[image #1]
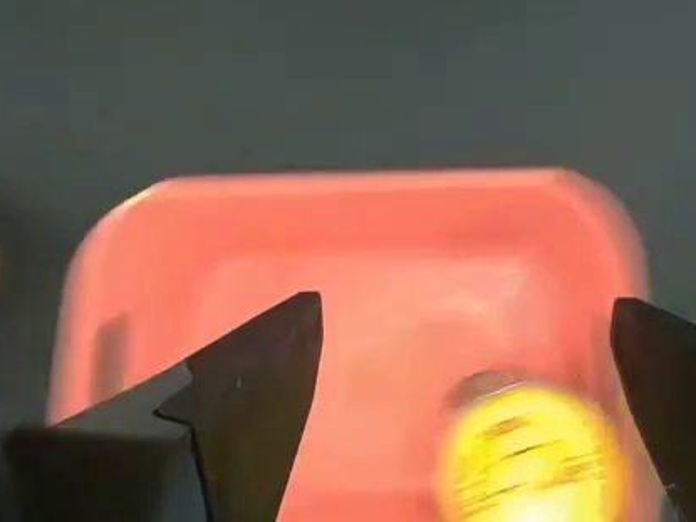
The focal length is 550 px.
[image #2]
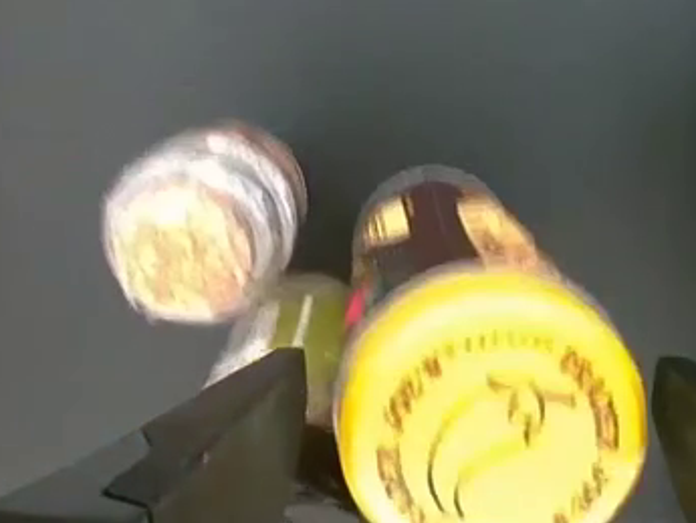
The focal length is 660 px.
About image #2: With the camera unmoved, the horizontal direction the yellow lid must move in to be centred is left.
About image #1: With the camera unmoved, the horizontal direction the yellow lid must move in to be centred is left.
